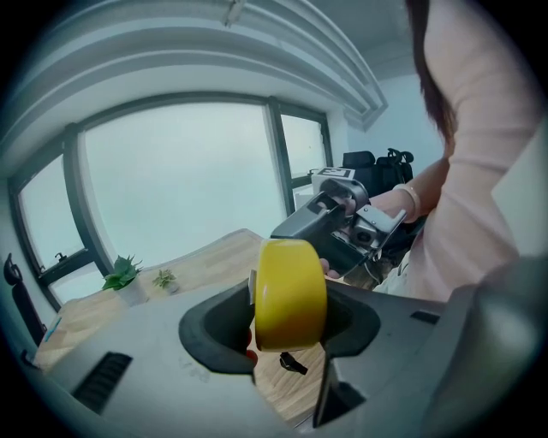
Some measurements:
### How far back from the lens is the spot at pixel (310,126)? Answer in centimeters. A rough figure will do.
137 cm

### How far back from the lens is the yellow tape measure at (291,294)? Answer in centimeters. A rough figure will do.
7 cm

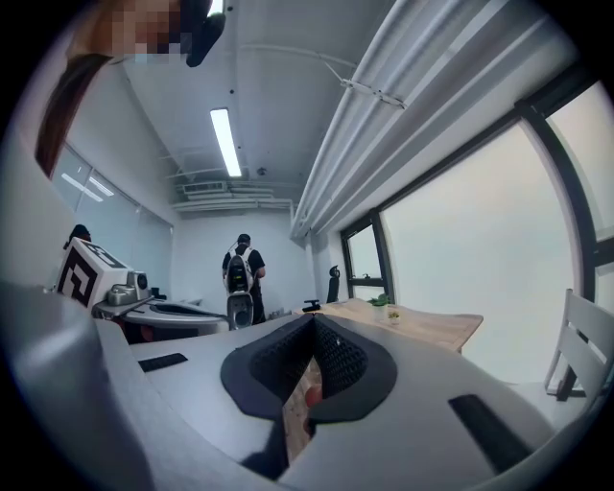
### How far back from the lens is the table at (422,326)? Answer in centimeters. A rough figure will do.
60 cm

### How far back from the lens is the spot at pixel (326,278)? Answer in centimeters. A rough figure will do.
274 cm

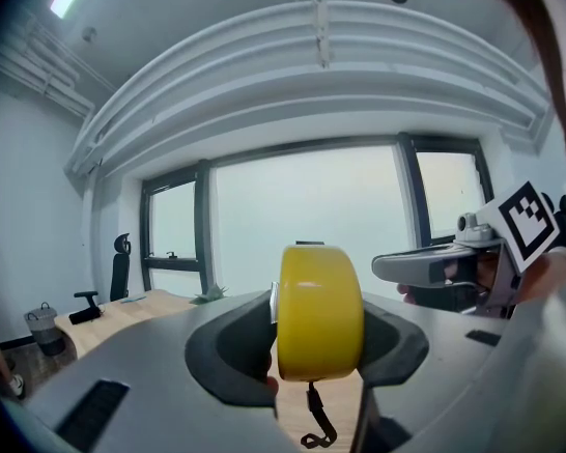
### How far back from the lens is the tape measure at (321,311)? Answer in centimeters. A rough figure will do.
8 cm

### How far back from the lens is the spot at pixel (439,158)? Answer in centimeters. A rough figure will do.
82 cm

